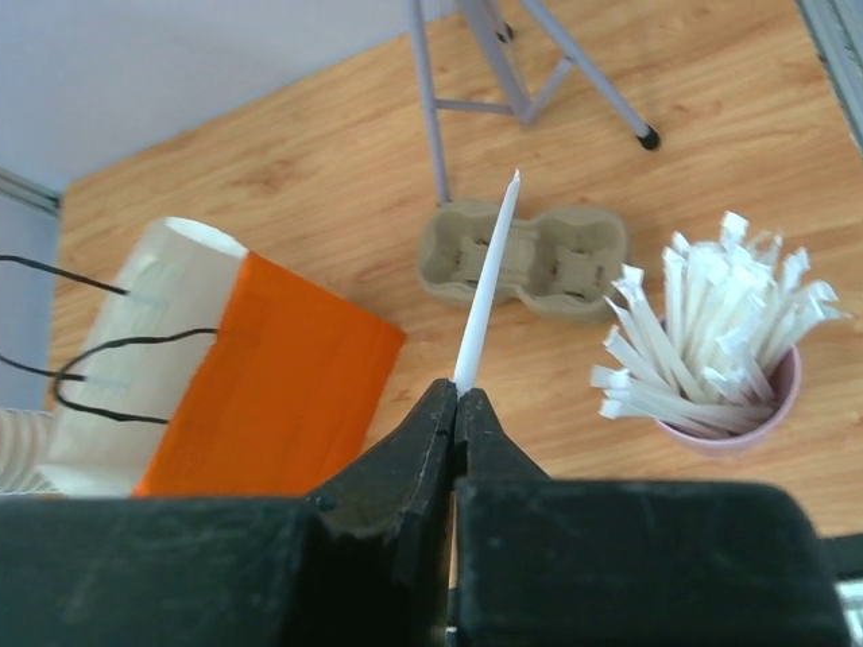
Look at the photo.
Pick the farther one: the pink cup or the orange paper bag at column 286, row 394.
The orange paper bag.
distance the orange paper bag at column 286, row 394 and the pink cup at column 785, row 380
15.6 in.
